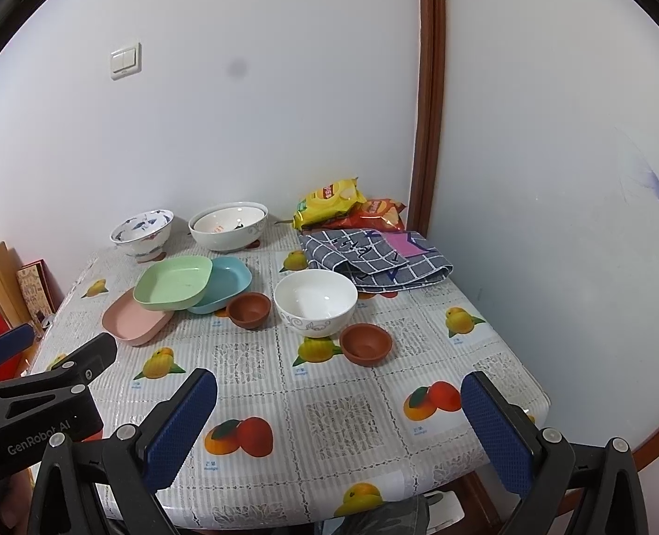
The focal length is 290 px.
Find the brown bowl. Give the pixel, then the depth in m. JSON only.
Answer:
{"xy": [365, 343], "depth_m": 0.403}

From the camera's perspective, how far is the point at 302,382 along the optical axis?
13.90 inches

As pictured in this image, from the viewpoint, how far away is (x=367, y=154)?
767mm

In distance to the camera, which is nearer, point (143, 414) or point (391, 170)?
point (143, 414)

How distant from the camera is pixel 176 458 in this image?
0.067m

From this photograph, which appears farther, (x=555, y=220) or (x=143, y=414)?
(x=555, y=220)

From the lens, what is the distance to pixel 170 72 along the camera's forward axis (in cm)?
52.2

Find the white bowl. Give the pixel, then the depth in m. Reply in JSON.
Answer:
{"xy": [316, 301], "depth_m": 0.471}

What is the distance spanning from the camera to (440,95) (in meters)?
0.648

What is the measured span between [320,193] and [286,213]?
0.137 m

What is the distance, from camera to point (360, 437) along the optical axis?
28.9 centimetres

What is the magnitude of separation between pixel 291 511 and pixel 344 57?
0.895m

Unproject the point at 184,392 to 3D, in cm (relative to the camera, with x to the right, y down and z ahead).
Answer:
(-5.1, 4.2, 8.4)

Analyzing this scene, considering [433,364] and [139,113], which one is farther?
[139,113]

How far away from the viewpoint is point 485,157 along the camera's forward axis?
556 millimetres

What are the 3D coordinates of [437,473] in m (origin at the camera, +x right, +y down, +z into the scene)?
(0.121, 0.231, 0.248)

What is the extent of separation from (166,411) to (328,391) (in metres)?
0.297

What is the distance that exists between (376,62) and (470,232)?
52.1 cm

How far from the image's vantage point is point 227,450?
10.44 inches
